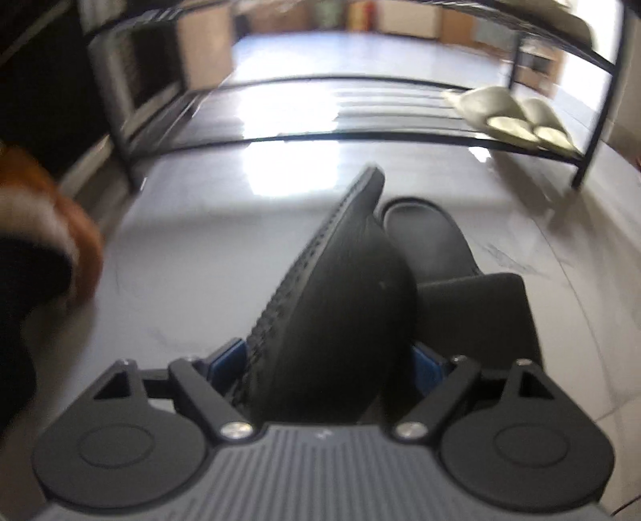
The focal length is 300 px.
**Question:** If you measured straight from pixel column 256, row 55 to pixel column 542, row 383 with a ruler, what would you get?
**Answer:** ~155.0 cm

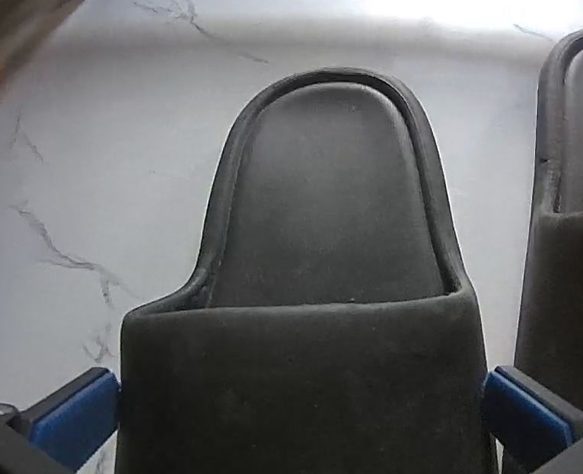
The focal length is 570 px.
**Question:** If you measured straight from pixel column 380, row 393 to pixel column 279, row 421 with a ruler, what would you get?
**Answer:** ~2.5 cm

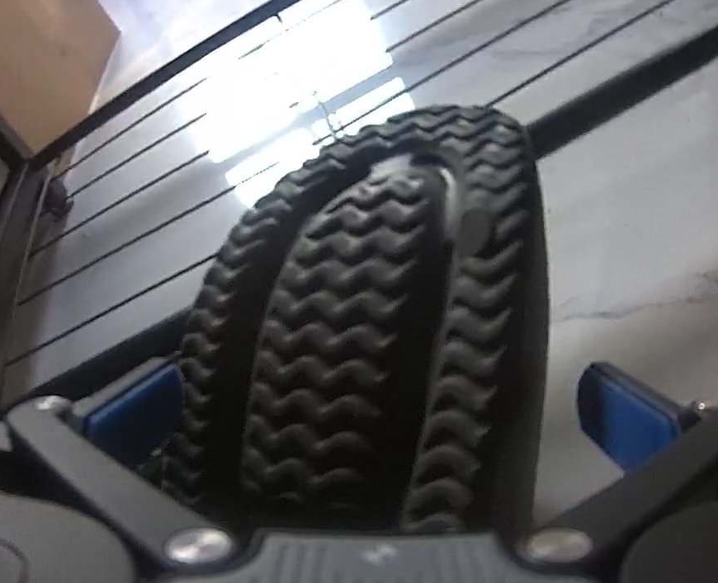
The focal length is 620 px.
**Question:** If you measured straight from pixel column 317, row 71 to pixel column 478, row 190 with a ruler, what would you get?
**Answer:** ~33.1 cm

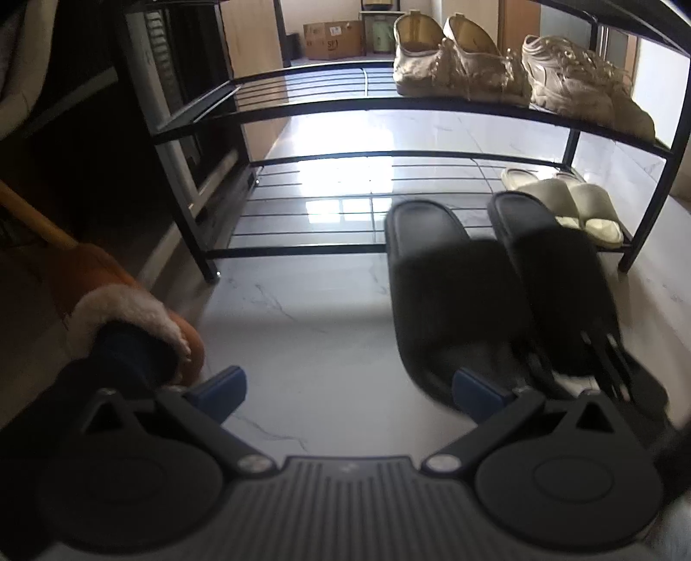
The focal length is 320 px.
**Question:** If you measured straight from pixel column 267, row 301 to pixel column 572, row 108 with a ruler, what would you get?
**Answer:** ~50.3 cm

